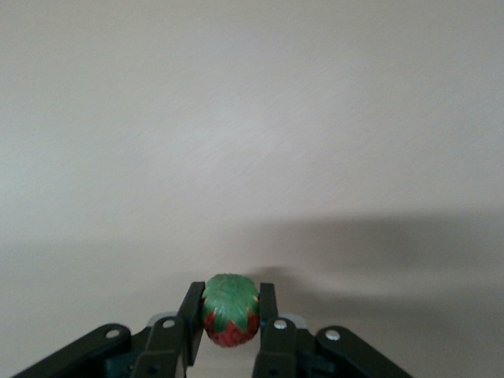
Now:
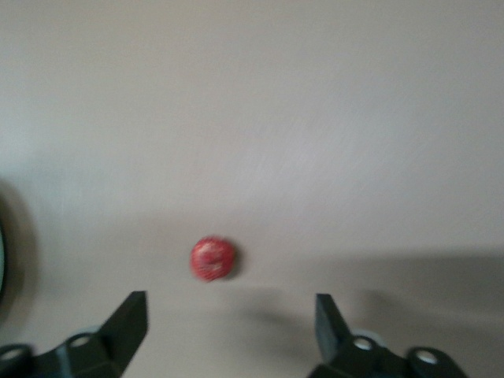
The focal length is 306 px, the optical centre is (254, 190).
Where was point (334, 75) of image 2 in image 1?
[154, 119]
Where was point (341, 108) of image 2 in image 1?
[161, 152]
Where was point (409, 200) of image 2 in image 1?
[220, 244]
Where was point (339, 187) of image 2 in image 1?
[161, 231]
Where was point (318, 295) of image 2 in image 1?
on the gripper
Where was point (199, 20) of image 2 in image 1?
[18, 41]
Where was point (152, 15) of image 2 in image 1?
out of view
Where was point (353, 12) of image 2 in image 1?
[171, 56]
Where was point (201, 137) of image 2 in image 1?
[27, 173]
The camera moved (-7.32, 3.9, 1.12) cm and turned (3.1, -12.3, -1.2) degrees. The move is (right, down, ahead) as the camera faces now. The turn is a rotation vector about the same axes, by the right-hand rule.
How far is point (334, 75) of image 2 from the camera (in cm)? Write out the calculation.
Same point in image 1: (154, 119)
Lens distortion: small
Corrected for the turn = (154, 119) rotated by (-3.1, 12.3, 1.2) degrees = (225, 138)
Disparity in x = 225 - 334 = -109 px
Pixels from centre = 225 - 254 = -29 px
Depth = (focal length * move right - pixels from centre * move ahead) / disparity = (306 * (-7.32) - (-29) * 1.12) / (-109) = (-2239.92 - (-32.48)) / (-109) = -2207.44 / (-109) = 20.3 cm
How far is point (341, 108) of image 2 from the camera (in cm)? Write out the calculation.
Same point in image 1: (161, 152)
Lens distortion: small
Corrected for the turn = (161, 152) rotated by (-3.1, 12.3, 1.2) degrees = (230, 169)
Disparity in x = 230 - 341 = -111 px
Pixels from centre = 230 - 254 = -24 px
Depth = (focal length * move right - pixels from centre * move ahead) / disparity = (306 * (-7.32) - (-24) * 1.12) / (-111) = (-2239.92 - (-26.88)) / (-111) = -2213.04 / (-111) = 19.9 cm
